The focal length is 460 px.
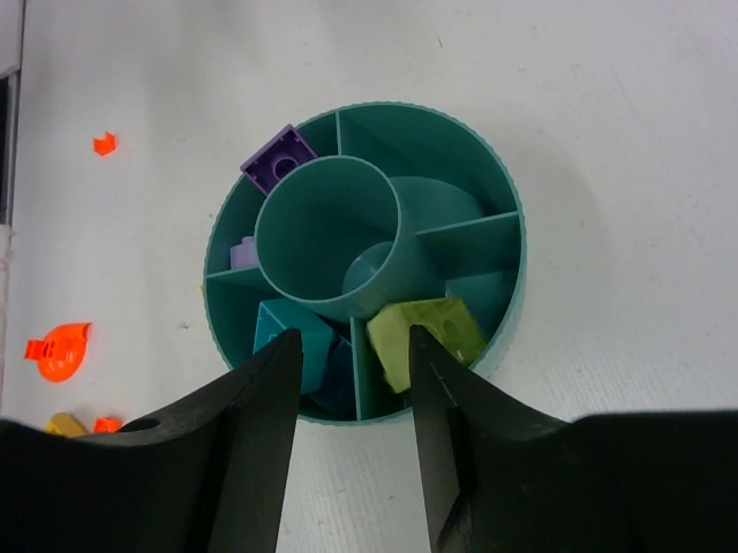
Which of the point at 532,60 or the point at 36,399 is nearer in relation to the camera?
the point at 532,60

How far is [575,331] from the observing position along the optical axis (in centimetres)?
24.8

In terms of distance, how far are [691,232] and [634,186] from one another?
0.039 meters

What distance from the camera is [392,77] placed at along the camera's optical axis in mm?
337

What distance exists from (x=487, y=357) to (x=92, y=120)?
448 millimetres

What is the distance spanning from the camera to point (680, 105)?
26.6 centimetres

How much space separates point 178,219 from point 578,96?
304 millimetres

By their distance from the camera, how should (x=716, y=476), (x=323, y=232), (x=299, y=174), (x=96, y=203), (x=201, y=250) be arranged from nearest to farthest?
(x=716, y=476) → (x=299, y=174) → (x=323, y=232) → (x=201, y=250) → (x=96, y=203)

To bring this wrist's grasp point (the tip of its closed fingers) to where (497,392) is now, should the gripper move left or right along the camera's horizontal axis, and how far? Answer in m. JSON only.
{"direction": "right", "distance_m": 0.030}

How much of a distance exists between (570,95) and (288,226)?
207mm

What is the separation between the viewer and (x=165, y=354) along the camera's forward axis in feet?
1.079

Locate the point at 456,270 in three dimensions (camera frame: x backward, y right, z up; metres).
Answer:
(-0.241, 0.045, 0.005)

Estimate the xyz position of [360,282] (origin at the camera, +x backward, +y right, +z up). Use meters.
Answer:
(-0.268, -0.007, -0.002)

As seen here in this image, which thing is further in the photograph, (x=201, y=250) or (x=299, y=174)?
(x=201, y=250)

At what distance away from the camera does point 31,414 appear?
352mm

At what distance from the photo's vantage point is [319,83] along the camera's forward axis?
0.357m

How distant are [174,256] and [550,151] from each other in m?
0.281

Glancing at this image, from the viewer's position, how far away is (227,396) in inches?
3.52

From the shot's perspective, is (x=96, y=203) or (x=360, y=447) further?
(x=96, y=203)

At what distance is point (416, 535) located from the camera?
0.798 feet

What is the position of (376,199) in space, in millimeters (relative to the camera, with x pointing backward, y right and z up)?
(-209, 2, 37)

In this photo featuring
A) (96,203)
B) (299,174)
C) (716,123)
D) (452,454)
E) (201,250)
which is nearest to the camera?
(452,454)

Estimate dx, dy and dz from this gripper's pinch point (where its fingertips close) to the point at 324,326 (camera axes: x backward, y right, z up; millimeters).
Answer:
(-45, -15, -1)

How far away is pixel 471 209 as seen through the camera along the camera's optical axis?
0.258 metres

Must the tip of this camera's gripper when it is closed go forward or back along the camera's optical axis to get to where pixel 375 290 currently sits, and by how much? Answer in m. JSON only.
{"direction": "forward", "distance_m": 0.025}

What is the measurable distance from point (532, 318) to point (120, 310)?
0.303m

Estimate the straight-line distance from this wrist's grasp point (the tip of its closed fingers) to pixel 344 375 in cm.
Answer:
6.4
